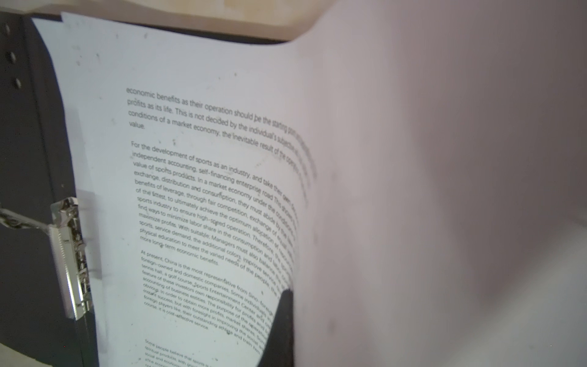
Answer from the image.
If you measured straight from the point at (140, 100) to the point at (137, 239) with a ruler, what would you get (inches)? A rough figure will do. 3
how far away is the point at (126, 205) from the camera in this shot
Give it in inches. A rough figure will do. 5
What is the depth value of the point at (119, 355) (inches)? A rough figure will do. 7
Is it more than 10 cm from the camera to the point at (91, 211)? yes
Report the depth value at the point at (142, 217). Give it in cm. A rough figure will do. 14
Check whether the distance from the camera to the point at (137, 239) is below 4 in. no
